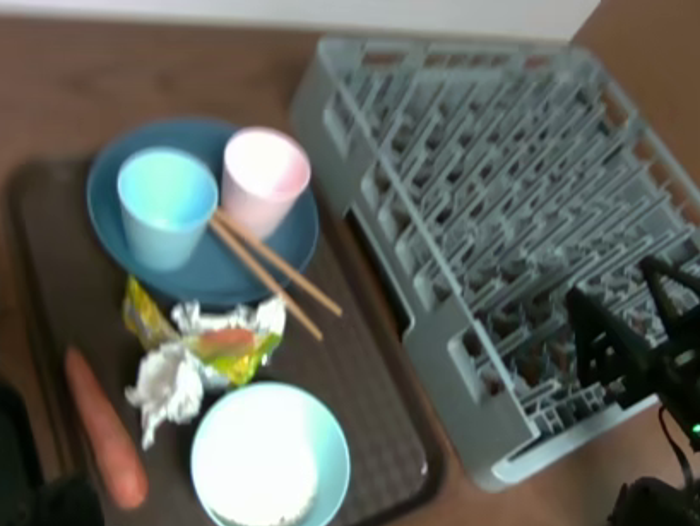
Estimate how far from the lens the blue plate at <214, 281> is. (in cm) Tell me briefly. Somewhere near 51.0 centimeters.
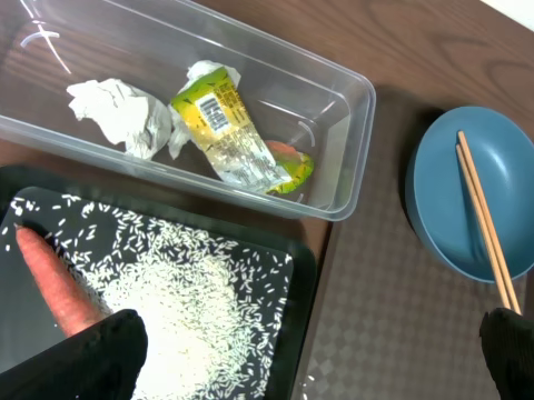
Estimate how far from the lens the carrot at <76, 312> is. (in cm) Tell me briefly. Somewhere near 27.8 centimeters.
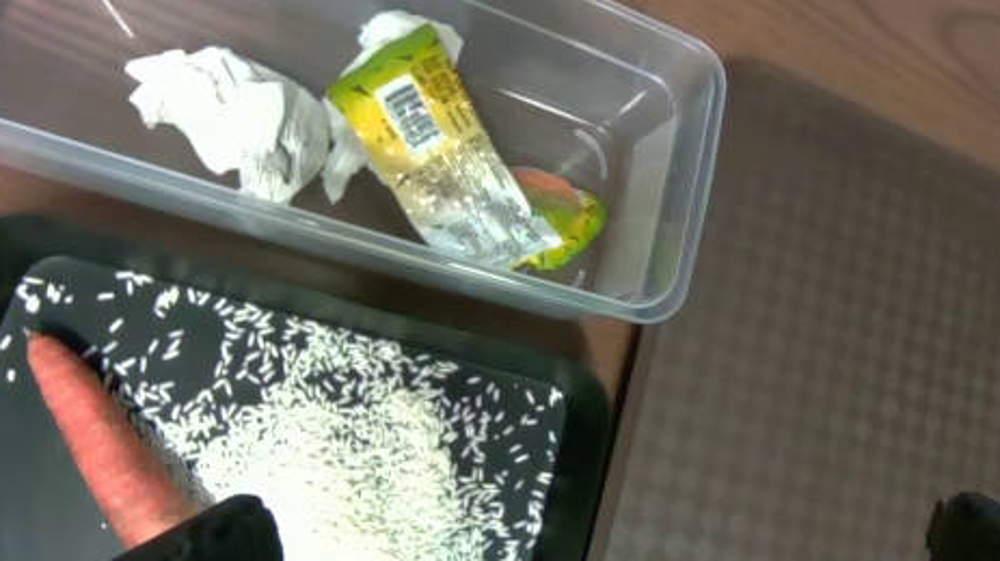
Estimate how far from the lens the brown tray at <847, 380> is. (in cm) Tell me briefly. Somewhere near 43.3 centimeters.
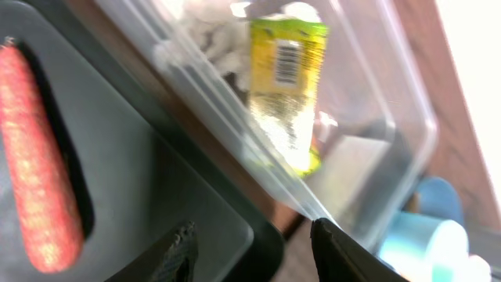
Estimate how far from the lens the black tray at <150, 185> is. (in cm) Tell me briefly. Somewhere near 19.1 centimeters.
